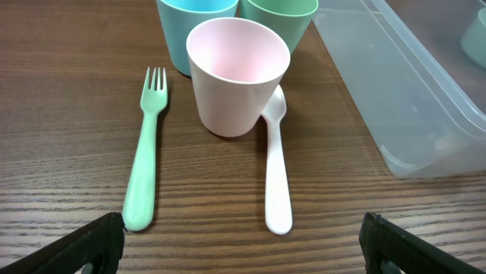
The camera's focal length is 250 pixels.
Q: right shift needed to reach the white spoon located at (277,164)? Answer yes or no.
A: Yes.
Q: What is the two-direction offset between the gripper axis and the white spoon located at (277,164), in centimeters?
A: The in-plane displacement from the gripper axis to the white spoon located at (277,164) amounts to 3.1 centimeters right and 4.6 centimeters down.
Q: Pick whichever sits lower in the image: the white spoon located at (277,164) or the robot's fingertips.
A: In the image, the robot's fingertips appear lower than the white spoon located at (277,164).
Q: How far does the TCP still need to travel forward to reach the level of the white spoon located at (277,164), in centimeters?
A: The white spoon located at (277,164) is 11.8 centimeters ahead.
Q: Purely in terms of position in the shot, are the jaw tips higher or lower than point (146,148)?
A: In the shot, the jaw tips appear lower than point (146,148).
